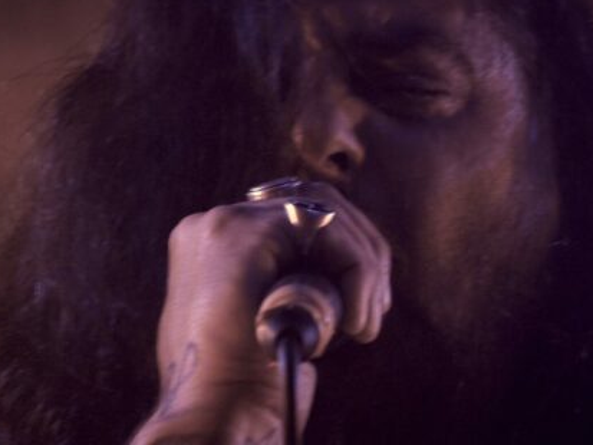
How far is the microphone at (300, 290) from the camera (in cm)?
194.0
